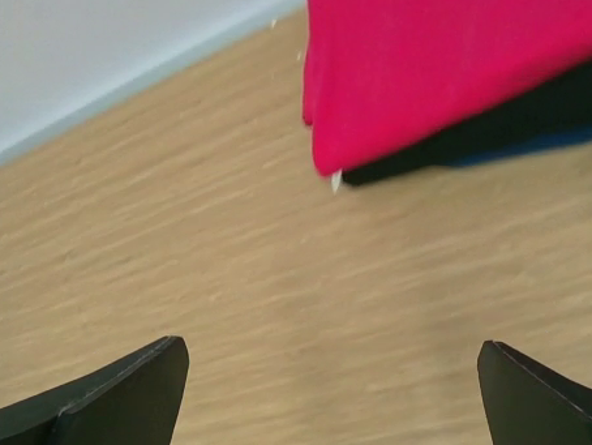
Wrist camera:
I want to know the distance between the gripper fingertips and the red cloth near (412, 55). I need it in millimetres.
256 millimetres
